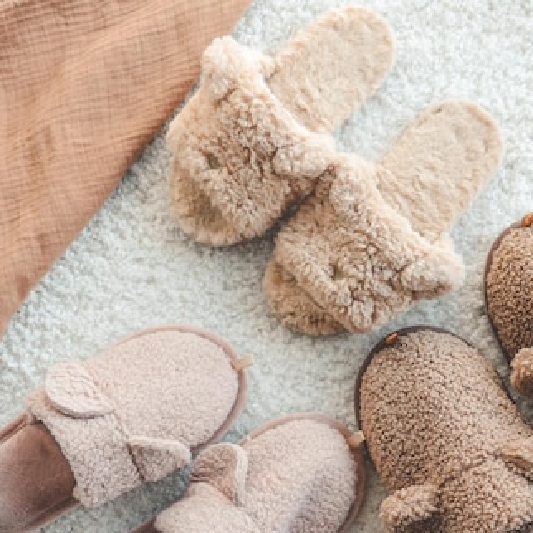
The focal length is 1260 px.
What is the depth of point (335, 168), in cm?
92.3
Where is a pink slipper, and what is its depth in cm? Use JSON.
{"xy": [105, 429], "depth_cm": 91.7}
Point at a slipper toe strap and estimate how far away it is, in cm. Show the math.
Pixel: (245, 138)
Edge pixels: (206, 50), (278, 214)
Size in pixels = √((278 − 206)² + (214 − 50)²) = 179 px
Physical size ≈ 13.3 cm
Distance = focal length × physical size / size in pixels = 1260 × 13.3 / 179 = 93.6 cm
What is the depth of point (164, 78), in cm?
97.0
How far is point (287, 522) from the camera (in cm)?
92.4
